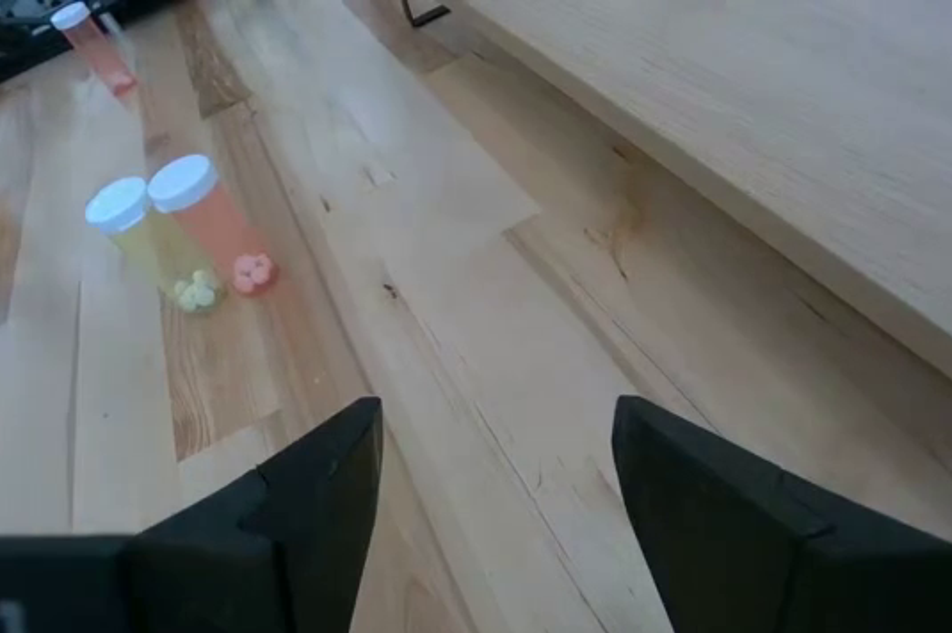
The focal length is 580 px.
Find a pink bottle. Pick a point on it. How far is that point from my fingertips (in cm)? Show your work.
Where the fingertips would meet: at (505, 419), depth ≈ 10.9 cm
Pink bottle: at (189, 196), depth ≈ 22.0 cm
Forward = object depth - fingertip depth = 22.0 - 10.9 = 11.1 cm
Right of the fingertips ≈ -11.0 cm
Down from the fingertips ≈ -6.6 cm
Total distance = √(forward² + right² + down²) = √(11.1² + (-11.0)² + (-6.6)²) = 17.0 cm
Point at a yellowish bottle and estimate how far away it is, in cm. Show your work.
Position in the image: (150, 239)
Edge pixels: (103, 188), (216, 301)
Apparent size = √((216 - 103)² + (301 - 188)²) = 160 px
Physical size ≈ 6.6 cm
Depth = focal length · physical size / apparent size = 580 · 6.6 / 160 = 23.9 cm
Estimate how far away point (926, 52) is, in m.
0.177
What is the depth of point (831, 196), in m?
0.155
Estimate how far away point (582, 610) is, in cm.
15.1
